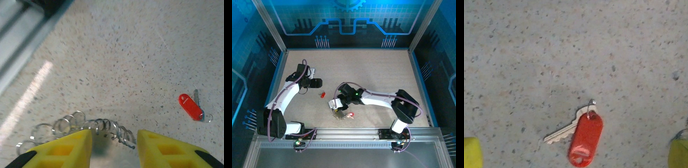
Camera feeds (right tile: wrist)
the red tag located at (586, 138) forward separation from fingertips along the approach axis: 9.3 centimeters
